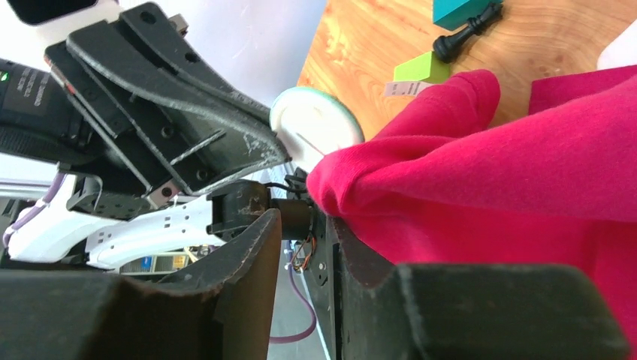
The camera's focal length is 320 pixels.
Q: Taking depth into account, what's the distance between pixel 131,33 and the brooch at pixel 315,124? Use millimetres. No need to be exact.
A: 119
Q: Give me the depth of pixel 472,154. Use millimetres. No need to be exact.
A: 110
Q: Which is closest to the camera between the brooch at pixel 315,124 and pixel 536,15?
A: brooch at pixel 315,124
